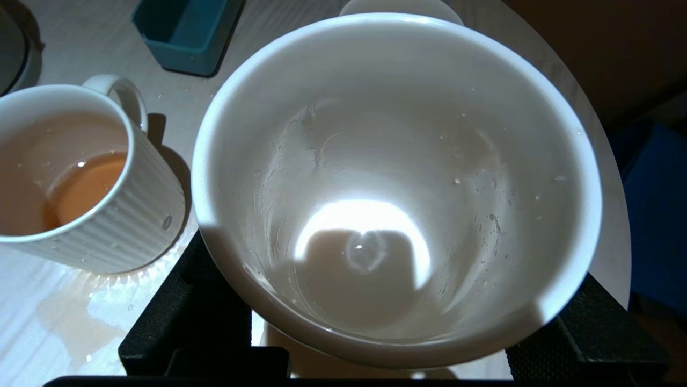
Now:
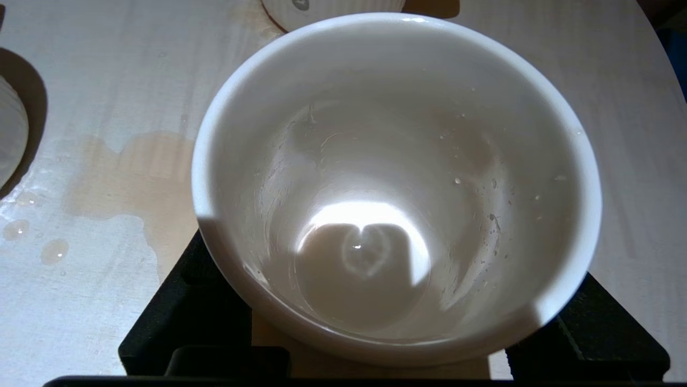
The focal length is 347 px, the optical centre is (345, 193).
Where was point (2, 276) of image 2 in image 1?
hidden
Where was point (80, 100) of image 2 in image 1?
hidden
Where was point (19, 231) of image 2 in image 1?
hidden
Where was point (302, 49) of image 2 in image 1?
on the gripper
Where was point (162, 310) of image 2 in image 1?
on the gripper
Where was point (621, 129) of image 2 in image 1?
hidden
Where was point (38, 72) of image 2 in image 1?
[186, 164]
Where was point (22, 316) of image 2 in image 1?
hidden
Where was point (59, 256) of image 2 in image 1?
hidden
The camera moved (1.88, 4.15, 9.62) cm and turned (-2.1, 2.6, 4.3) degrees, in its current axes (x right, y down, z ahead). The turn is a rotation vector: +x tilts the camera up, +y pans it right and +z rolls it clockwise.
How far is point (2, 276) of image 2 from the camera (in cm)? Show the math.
Same point in image 1: hidden, so can't triangulate
Depth by eye ≈ 14.9 cm
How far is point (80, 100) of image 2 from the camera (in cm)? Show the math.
Same point in image 1: hidden, so can't triangulate
Depth by eye ≈ 18.4 cm
